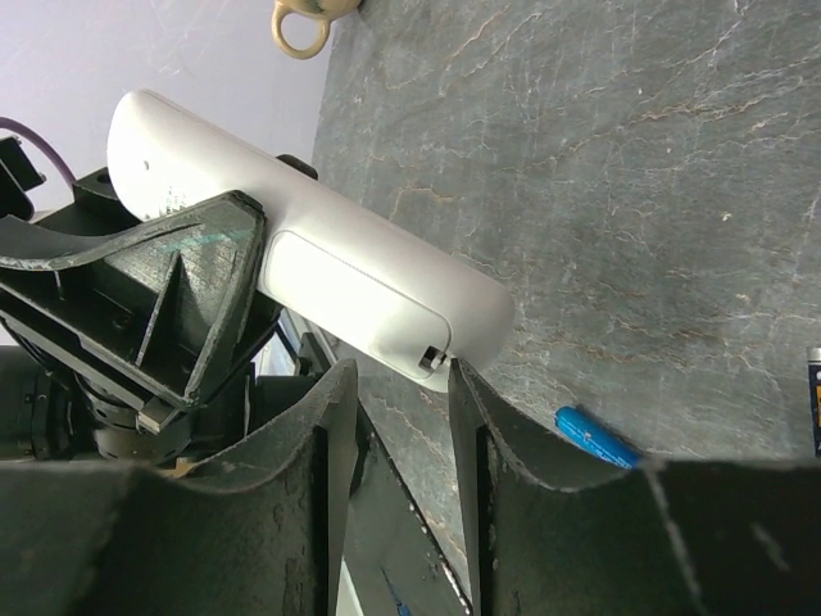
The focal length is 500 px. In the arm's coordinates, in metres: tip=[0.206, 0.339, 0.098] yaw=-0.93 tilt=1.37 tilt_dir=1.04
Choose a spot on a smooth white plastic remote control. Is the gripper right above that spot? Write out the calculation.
Smooth white plastic remote control: pixel (375, 285)
Where the gripper would land: (416, 370)
Error right in the image ≈ 0.008 m (measured parallel to the ground, though from here the point appears left of the landing spot)
Error up in the image ≈ 0.022 m
Image right, in the arm's axes = (cos(yaw), sin(yaw)) = (cos(-0.93), sin(-0.93)) = (0.598, -0.802)
Image up, in the arm's axes = (-sin(yaw), cos(yaw)) = (0.802, 0.598)
Move = error right × image right + error up × image up = 0.008 × (0.598, -0.802) + 0.022 × (0.802, 0.598) = (0.022, 0.007) m
Goal = tip + move = (0.206, 0.339) + (0.022, 0.007) = (0.228, 0.346) m
Length of the move = √(0.022² + 0.007²) = 0.023 m
Lined up (within 0.02 m)? 0.023 ≥ 0.02, so no
